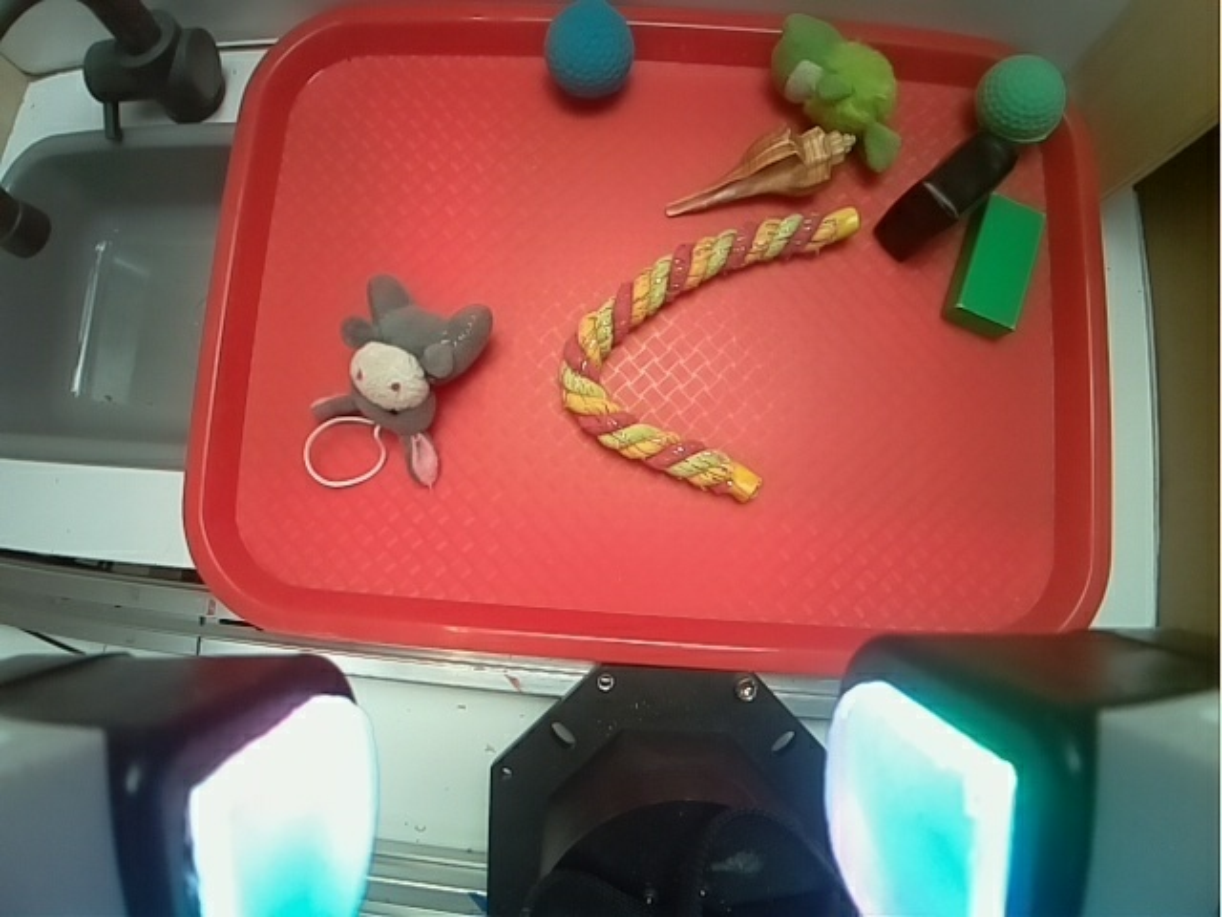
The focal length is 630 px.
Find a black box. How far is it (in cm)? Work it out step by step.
Location: (944, 193)
Endpoints: (885, 249), (1006, 142)
Size in the image = sqrt((1006 - 885)^2 + (249 - 142)^2) = 162 px
Physical size ≈ 6.5 cm
Depth = focal length * physical size / size in the image = 630 * 6.5 / 162 = 25.3 cm
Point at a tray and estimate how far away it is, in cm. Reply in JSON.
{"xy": [631, 619], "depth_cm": 27.1}
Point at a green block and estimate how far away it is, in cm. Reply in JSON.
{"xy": [993, 266], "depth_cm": 27.3}
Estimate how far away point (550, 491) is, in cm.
28.2
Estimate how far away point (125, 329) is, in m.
0.308
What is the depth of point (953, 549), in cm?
27.4
